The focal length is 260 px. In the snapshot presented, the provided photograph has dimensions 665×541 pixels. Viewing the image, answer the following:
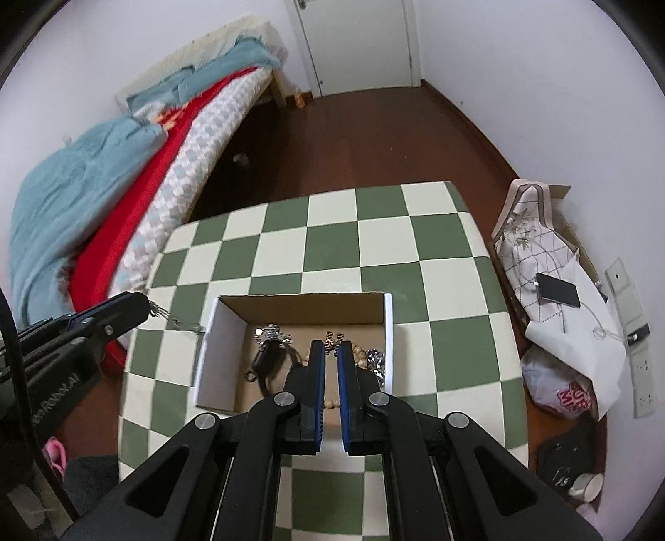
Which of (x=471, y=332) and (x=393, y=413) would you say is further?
(x=471, y=332)

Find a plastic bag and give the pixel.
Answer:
(561, 395)

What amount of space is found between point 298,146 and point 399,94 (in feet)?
3.430

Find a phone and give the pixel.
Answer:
[557,289]

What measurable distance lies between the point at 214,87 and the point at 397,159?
1182 mm

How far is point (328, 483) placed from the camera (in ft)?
0.677

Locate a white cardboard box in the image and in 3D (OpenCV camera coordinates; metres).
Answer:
(299, 296), at (-0.029, 0.013, 0.243)

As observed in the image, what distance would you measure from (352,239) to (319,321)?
13.0 cm

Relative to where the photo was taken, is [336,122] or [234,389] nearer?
[234,389]

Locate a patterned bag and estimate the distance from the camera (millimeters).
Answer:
(528, 233), 556 millimeters

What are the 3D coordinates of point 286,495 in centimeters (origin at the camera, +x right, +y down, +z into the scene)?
(-4.8, 22.9, 20.4)

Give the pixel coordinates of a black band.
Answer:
(270,362)

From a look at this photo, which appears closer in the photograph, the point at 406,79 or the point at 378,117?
the point at 378,117

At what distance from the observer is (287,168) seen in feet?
4.131

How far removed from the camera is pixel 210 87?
114.1cm

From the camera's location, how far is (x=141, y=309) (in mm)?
127

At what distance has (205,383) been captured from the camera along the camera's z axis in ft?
0.727

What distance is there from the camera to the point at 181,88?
1.232 m

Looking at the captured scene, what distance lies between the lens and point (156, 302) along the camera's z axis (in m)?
0.374

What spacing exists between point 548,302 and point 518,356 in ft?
1.325

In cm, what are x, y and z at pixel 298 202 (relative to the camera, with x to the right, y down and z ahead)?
(-5.5, -13.5, 41.6)

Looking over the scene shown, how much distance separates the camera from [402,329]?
0.277 metres
